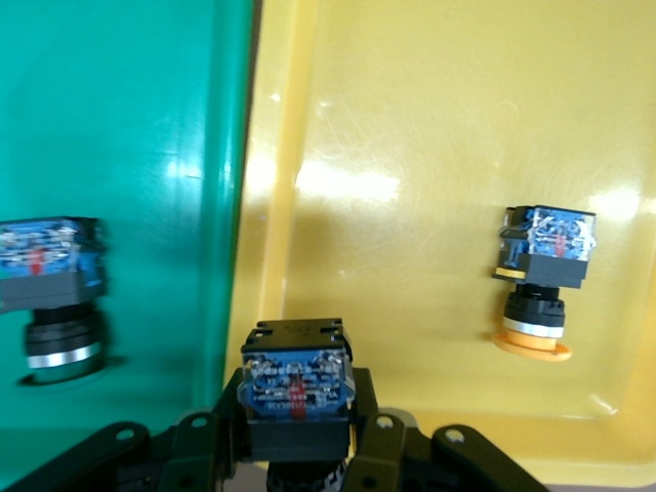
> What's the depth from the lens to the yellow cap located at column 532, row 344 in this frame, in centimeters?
I'd estimate 20.6 centimeters.
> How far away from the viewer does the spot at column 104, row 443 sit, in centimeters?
It's 10.5 centimeters away.
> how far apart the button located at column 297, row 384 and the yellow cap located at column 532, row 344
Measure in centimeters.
14.4 centimeters
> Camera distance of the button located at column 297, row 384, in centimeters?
Close to 12.1 centimeters.
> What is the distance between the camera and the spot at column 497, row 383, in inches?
The depth is 9.3 inches.
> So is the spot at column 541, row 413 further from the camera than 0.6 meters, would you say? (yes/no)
No.
